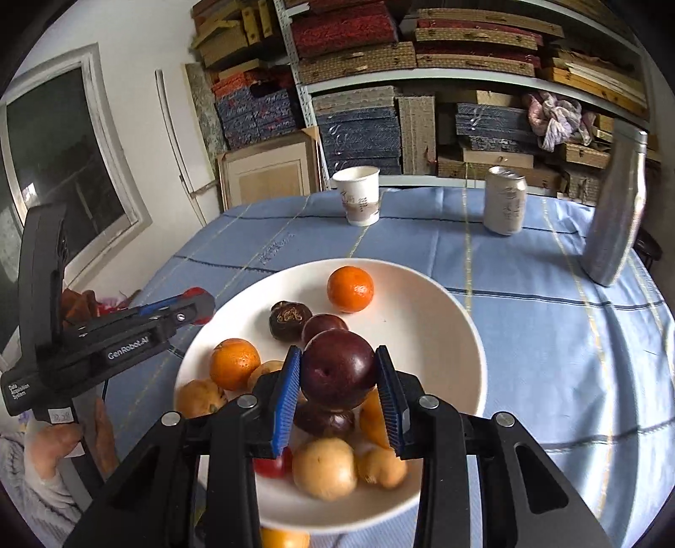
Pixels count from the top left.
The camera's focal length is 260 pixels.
Q: Quick one: depth of the point at 505,355, in centimeters?
A: 19 centimeters
Q: Could you estimate how far the point at 172,129 is from the camera, in centimeters?
A: 100 centimeters
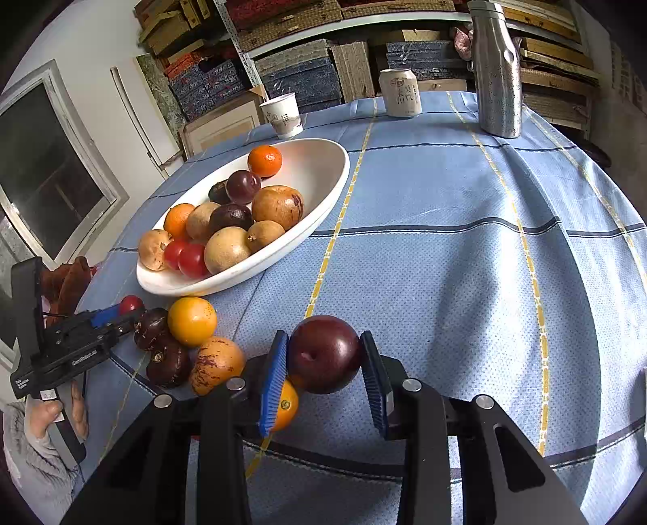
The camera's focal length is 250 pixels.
Q: Quick one: depth of the point at 385,242, in centimeters?
A: 18 centimeters
Q: Could you estimate how far the point at 210,450 is from the camera, in centimeters?
A: 5 centimeters
